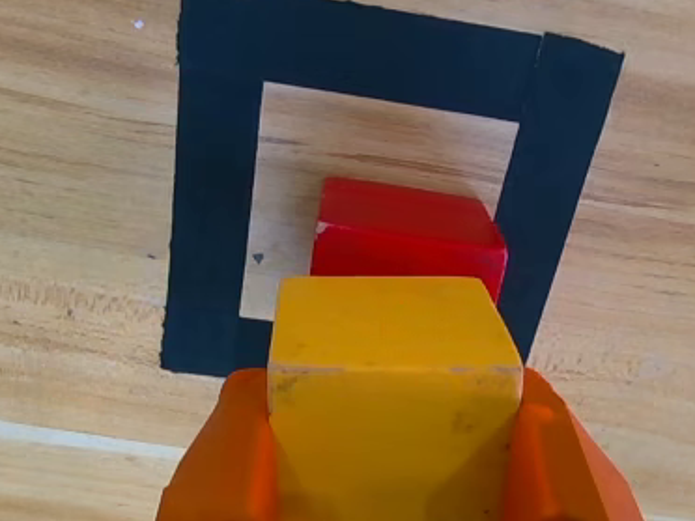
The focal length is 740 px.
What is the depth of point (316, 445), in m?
0.13
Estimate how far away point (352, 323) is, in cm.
13.2
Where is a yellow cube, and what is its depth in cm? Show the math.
Pixel: (393, 413)
Edges: (269, 413), (516, 413)
Size in the image = 516 - 269 = 247 px
Actual size: about 4.2 cm
Depth = focal length * actual size / size in the image = 740 * 4.2 / 247 = 12.6 cm
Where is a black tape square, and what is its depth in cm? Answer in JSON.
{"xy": [210, 170], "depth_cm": 18.3}
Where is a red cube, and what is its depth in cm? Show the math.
Pixel: (408, 234)
Edges: (320, 224), (505, 252)
Size in the image = sqrt((505 - 320)^2 + (252 - 224)^2) = 187 px
Actual size: about 3.8 cm
Depth = focal length * actual size / size in the image = 740 * 3.8 / 187 = 15.0 cm
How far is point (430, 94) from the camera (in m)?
0.17
